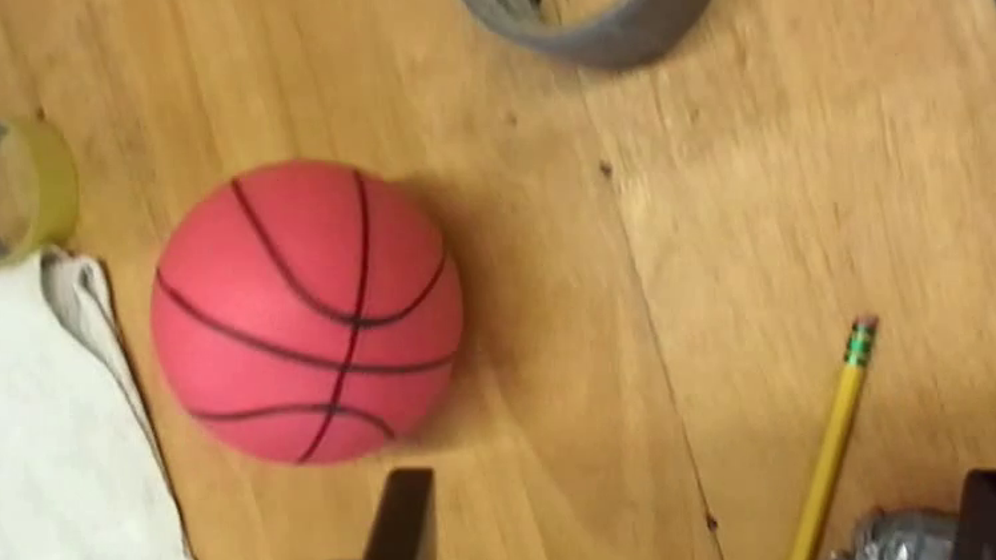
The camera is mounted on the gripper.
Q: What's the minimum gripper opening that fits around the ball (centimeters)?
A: 10.9
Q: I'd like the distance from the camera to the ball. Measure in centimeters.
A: 32.7
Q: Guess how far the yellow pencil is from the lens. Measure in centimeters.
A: 33.7
